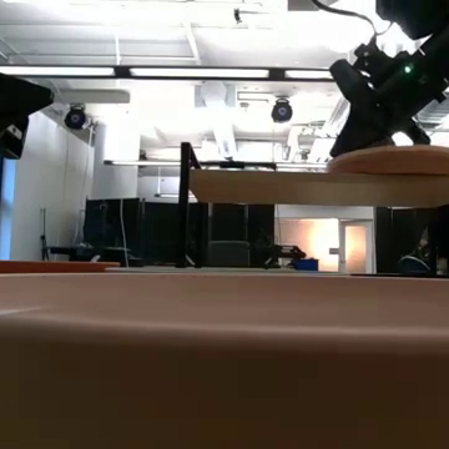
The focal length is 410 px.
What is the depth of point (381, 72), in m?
0.481
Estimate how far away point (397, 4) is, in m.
0.456
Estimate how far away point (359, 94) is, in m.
0.423
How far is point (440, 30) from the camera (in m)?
0.439
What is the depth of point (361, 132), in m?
0.495
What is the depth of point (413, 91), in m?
0.456
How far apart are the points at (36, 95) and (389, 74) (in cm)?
37.9
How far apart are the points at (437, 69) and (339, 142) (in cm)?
13.7
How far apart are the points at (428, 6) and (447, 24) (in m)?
0.027
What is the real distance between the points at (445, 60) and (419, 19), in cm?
5.8
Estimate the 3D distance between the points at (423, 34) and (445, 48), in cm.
4.3
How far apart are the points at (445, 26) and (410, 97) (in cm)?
7.8
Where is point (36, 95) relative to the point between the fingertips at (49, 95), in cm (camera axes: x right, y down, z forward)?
-0.8, 0.2, -0.7
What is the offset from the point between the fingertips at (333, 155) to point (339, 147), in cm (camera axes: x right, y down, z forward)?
0.5, -0.7, -1.6
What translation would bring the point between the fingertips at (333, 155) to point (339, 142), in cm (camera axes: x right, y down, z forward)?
0.5, -1.4, -1.5
